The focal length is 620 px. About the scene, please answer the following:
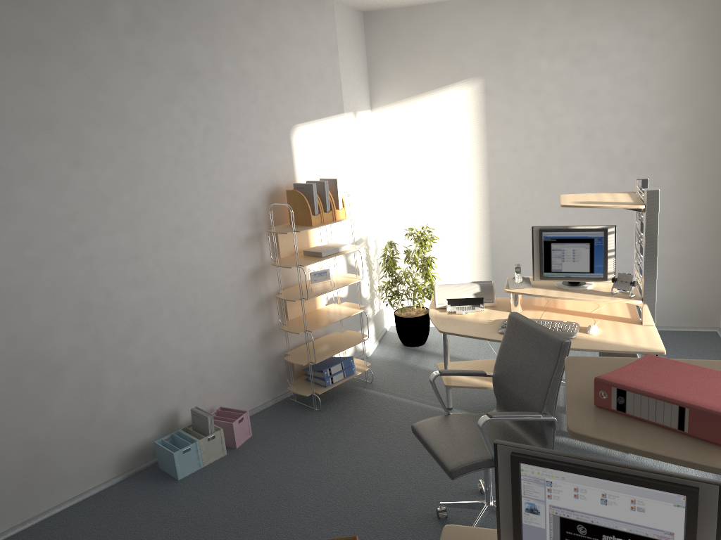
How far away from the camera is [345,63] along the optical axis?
5138mm

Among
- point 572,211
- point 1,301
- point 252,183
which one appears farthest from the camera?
point 572,211

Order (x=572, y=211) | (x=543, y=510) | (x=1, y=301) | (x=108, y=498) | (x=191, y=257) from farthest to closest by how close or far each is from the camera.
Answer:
(x=572, y=211) → (x=191, y=257) → (x=108, y=498) → (x=1, y=301) → (x=543, y=510)

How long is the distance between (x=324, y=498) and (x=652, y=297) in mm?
2293

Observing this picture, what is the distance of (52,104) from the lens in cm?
349

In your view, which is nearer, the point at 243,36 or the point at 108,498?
the point at 108,498

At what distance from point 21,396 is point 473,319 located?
2.79m

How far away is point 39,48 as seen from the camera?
11.2 ft

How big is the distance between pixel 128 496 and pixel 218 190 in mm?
2051

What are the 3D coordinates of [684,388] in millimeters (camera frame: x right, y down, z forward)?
(703, 257, 1355)

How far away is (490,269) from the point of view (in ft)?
19.4

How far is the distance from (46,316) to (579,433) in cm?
321

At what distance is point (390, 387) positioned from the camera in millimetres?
4966

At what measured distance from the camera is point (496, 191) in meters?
5.70

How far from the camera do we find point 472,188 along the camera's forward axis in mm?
5762

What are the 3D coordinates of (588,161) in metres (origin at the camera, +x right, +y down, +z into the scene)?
(1.97, -0.94, 5.41)

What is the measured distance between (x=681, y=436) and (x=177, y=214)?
137 inches

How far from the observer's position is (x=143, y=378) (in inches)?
161

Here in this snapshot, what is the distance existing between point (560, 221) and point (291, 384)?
2.79 m

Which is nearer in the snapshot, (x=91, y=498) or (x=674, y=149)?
(x=91, y=498)

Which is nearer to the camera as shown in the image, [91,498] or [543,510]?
[543,510]

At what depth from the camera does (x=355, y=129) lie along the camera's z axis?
538 cm

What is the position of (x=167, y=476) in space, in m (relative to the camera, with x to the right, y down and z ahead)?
(-1.24, 1.33, 4.01)
